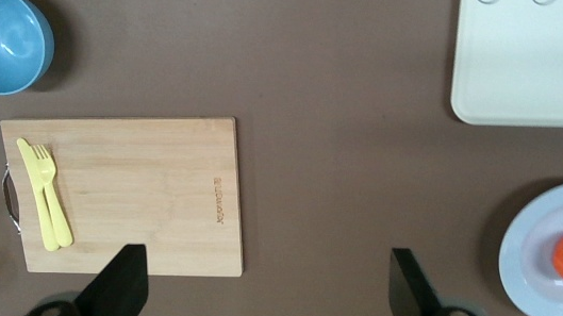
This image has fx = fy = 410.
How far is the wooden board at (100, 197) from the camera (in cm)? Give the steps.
Physical span ≈ 32.4 cm
Edge pixels: (17, 197), (237, 197)
Span in the image = 237 - 17 = 220 px
Depth = focal length * physical span / span in the image = 410 * 32.4 / 220 = 60.4 cm
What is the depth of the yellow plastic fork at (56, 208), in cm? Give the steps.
Physical span ≈ 15.4 cm
Edge pixels: (40, 145), (67, 246)
Span in the image = sqrt((67 - 40)^2 + (246 - 145)^2) = 105 px
Depth = focal length * physical span / span in the image = 410 * 15.4 / 105 = 60.1 cm
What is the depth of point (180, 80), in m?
0.56
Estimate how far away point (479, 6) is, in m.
0.52
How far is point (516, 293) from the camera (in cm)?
57.7
